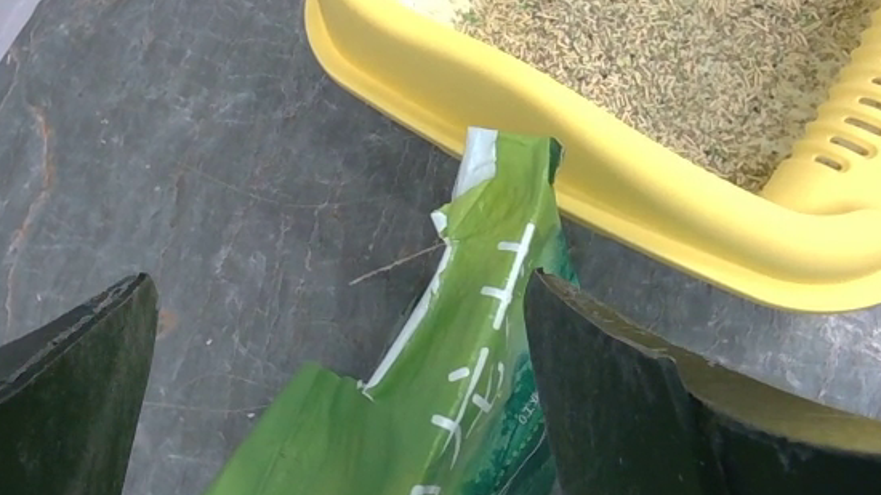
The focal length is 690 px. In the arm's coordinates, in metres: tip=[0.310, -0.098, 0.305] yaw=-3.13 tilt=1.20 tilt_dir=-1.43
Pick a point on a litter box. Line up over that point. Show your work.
Litter box: at (868, 205)
Where the gripper would land: (430, 338)
Error right in the picture ≈ 0.180 m
Error up in the picture ≈ 0.063 m
Picture right, in the arm's axes = (cos(yaw), sin(yaw)) = (cos(-3.13), sin(-3.13)) = (-1.000, -0.012)
Picture up, in the arm's axes = (-sin(yaw), cos(yaw)) = (0.012, -1.000)
Move = error right × picture right + error up × picture up = 0.180 × (-1.000, -0.012) + 0.063 × (0.012, -1.000) = (-0.179, -0.065) m
Target = tip + move = (0.310, -0.098) + (-0.179, -0.065) = (0.131, -0.163) m
Distance to move = √((-0.179)² + (-0.065)²) = 0.190 m
Lined up before moving (within 0.02 m)? 0.190 ≥ 0.02, so no
